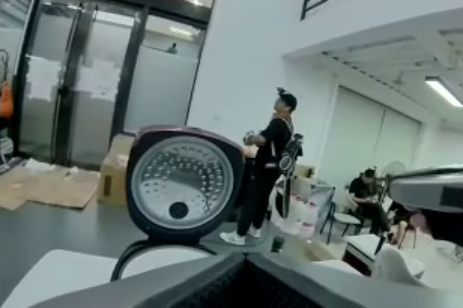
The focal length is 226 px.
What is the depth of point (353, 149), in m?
4.242
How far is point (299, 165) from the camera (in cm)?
380.1
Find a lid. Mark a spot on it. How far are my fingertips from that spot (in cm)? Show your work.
Where the fingertips would meet: pixel (259, 246), depth ≈ 11.0 cm
Lid: pixel (184, 182), depth ≈ 50.2 cm
Ahead = object depth - fingertip depth = 50.2 - 11.0 = 39.2 cm
Right of the fingertips ≈ -14.3 cm
Down from the fingertips ≈ 3.9 cm
Straight-line distance = √(ahead² + right² + down²) = √(39.2² + (-14.3)² + 3.9²) = 41.9 cm
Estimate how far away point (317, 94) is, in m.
3.697
